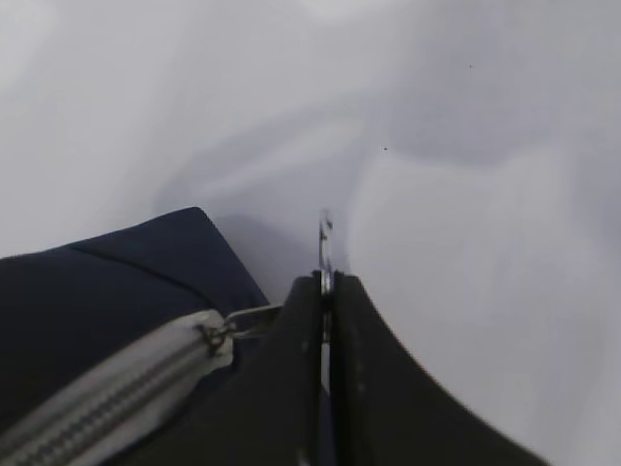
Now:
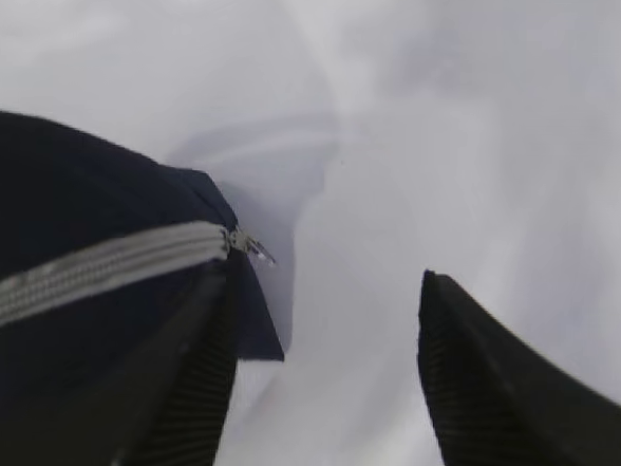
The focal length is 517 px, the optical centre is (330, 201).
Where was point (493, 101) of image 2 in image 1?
[590, 8]
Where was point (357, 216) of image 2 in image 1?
[420, 227]
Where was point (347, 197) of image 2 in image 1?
[400, 202]
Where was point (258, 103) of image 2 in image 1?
[251, 102]
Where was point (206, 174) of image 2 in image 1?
[203, 216]
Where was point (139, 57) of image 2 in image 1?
[97, 84]
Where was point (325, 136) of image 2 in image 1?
[351, 125]
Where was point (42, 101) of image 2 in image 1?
out of view
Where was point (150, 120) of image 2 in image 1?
[123, 161]
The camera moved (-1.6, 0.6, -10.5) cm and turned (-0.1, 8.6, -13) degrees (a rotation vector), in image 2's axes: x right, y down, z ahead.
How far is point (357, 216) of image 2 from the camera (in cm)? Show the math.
Match in image 1: (420, 227)
Lens distortion: small
Without the rotation = (420, 227) rotated by (0.1, -8.6, 13) degrees = (334, 236)
Disparity in x = 334 − 357 = -23 px
Pixels from centre = 334 − 330 = 4 px
Depth = (focal length × move right − pixels from centre × move ahead) ÷ disparity = (517 × (-1.6) − 4 × (-10.5)) ÷ (-23) = (-827.2 − (-42)) ÷ (-23) = -785.2 ÷ (-23) = 34.1 cm
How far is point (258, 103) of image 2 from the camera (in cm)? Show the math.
Match in image 1: (251, 102)
Lens distortion: small
Without the rotation = (251, 102) rotated by (0.1, -8.6, 13) degrees = (195, 73)
Disparity in x = 195 − 258 = -63 px
Pixels from centre = 195 − 330 = -135 px
Depth = (focal length × move right − pixels from centre × move ahead) ÷ disparity = (517 × (-1.6) − (-135) × (-10.5)) ÷ (-63) = (-827.2 − 1417.5) ÷ (-63) = -2244.7 ÷ (-63) = 35.6 cm
